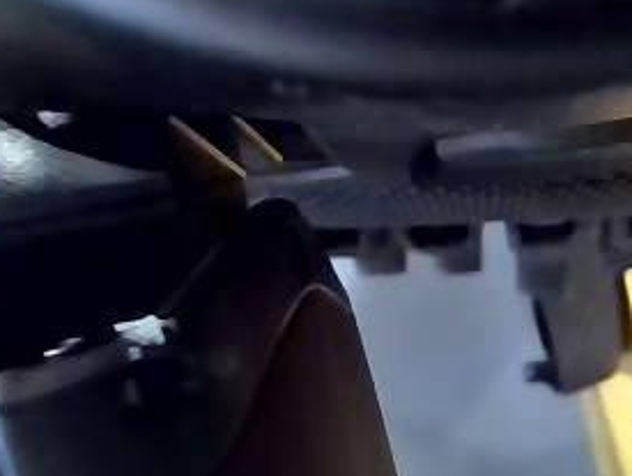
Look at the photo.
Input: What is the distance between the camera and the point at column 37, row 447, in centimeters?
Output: Roughly 5.0 centimeters
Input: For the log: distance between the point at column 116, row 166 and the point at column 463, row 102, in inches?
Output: Roughly 1.4 inches
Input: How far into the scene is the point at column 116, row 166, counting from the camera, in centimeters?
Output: Roughly 7.5 centimeters
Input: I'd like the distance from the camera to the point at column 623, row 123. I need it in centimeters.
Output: Roughly 6.8 centimeters
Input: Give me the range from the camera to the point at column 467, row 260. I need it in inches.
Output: Roughly 5.5 inches
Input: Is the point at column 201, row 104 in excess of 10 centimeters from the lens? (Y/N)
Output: N
